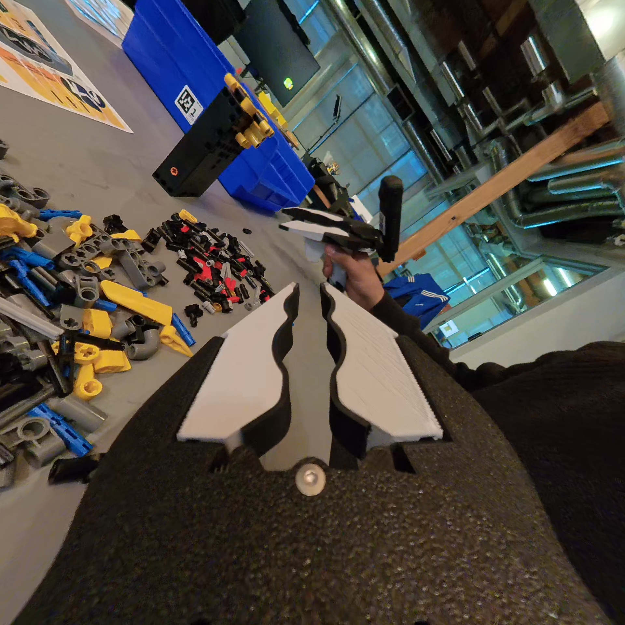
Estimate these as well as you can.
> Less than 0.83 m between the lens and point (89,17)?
yes
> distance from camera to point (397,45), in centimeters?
395.8 cm
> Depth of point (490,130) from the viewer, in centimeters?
336.8 cm
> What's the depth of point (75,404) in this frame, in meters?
0.099 m
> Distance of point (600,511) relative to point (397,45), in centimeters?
573.2 cm
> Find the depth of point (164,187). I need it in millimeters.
251 mm
